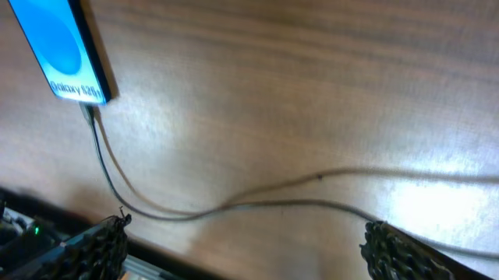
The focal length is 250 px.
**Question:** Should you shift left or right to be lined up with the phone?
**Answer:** left

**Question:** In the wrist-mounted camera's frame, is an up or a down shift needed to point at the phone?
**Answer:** up

